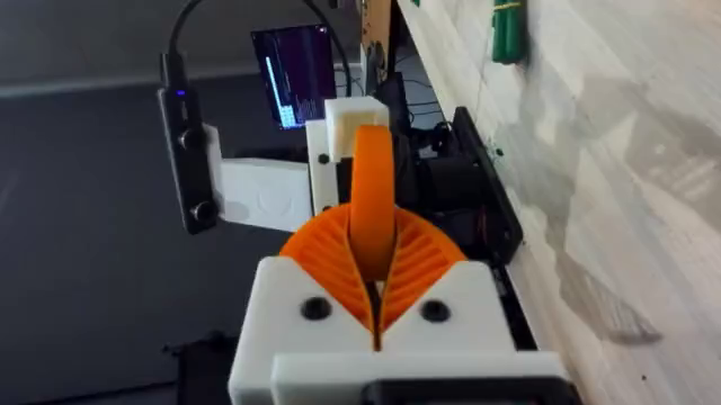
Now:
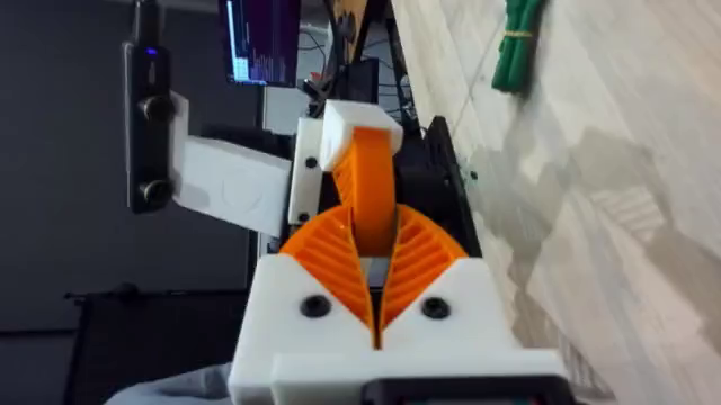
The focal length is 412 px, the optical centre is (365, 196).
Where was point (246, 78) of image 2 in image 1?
[293, 123]
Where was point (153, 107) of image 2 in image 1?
[188, 138]
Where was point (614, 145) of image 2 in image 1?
[611, 82]
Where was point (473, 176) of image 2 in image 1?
[499, 153]
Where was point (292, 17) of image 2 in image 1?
[324, 58]
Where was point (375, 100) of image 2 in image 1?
[406, 112]
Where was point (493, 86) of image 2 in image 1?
[495, 59]
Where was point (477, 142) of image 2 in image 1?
[496, 120]
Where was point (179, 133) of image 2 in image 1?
[214, 158]
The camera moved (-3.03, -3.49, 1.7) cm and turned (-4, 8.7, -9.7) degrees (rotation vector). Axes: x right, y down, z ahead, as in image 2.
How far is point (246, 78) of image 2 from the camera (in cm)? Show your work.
Same point in image 1: (293, 123)
Lens distortion: small
Corrected for the turn = (293, 123) rotated by (4, -8.7, 9.7) degrees = (242, 72)
Shift in y = 72 − 78 = -6 px, too small to triangulate
Depth ≈ 232.4 cm
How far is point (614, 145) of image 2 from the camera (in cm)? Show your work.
Same point in image 1: (611, 82)
Lens distortion: small
Corrected for the turn = (611, 82) rotated by (4, -8.7, 9.7) degrees = (553, 96)
Shift in x = 553 − 614 = -61 px
Pixels from centre = 553 − 365 = 188 px
Depth = (focal length × move right − pixels from centre × move ahead) ÷ shift = (412 × (-3.03) − 188 × 1.7) ÷ (-61) = (-1248.36 − 319.6) ÷ (-61) = -1567.96 ÷ (-61) = 25.7 cm
